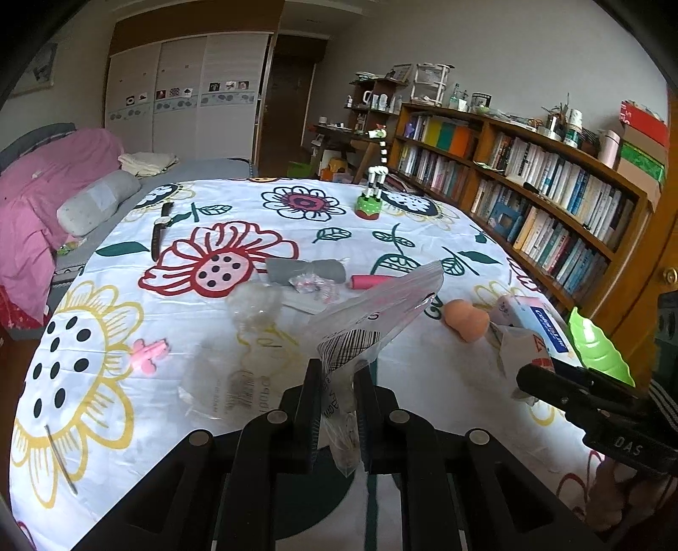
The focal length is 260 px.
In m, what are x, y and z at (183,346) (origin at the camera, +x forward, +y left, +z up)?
(0.198, 0.138, -0.042)

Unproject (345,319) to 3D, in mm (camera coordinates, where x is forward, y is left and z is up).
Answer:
(118, -2, -9)

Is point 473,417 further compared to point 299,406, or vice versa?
point 473,417

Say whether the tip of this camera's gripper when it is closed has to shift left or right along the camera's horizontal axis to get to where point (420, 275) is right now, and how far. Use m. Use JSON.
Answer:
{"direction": "right", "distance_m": 0.041}

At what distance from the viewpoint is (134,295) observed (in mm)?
224

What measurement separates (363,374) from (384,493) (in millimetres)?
115

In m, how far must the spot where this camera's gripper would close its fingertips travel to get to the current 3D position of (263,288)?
0.12

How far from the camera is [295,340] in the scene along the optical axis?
230 mm

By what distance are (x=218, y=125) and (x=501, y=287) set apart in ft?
11.78

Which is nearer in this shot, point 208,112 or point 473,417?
point 473,417

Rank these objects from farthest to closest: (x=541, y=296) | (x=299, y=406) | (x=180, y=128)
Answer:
(x=180, y=128) > (x=541, y=296) > (x=299, y=406)

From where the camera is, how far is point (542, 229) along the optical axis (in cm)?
81.6

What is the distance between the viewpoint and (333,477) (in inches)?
5.85

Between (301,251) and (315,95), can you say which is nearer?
(301,251)

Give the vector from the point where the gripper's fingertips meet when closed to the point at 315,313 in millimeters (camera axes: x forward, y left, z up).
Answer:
(123, 25, 21)

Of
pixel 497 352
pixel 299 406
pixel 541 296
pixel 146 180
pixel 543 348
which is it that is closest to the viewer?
pixel 299 406

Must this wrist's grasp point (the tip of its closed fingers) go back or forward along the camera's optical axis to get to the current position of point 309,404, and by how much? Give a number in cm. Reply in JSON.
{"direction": "back", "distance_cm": 4.4}

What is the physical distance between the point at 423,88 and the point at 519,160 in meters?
0.91

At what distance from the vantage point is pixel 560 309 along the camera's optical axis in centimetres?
77.2

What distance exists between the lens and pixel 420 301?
0.390 feet

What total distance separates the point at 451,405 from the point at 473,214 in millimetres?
1228

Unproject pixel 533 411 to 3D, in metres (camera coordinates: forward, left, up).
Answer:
(0.209, -0.210, -0.123)

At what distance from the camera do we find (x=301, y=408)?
8.5 centimetres

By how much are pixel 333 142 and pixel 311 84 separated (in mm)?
2832

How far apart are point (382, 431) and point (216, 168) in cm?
216.2

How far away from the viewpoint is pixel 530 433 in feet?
0.62

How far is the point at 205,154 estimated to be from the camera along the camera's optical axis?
8.867 feet
